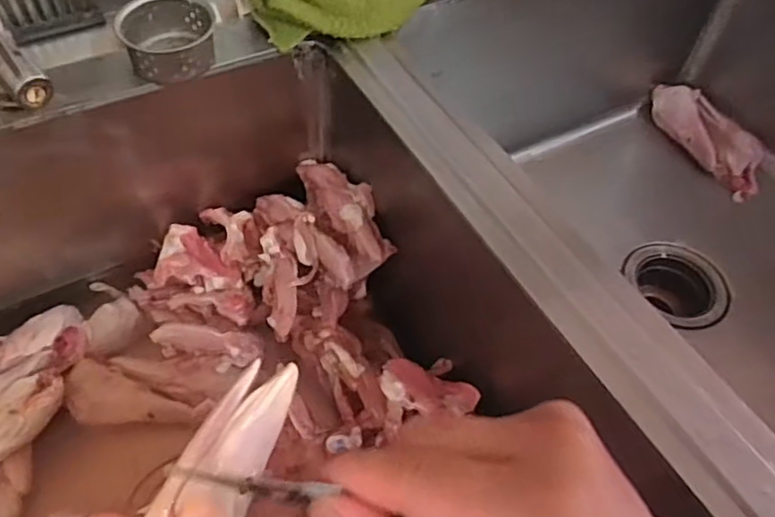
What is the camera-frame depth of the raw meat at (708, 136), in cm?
84.1
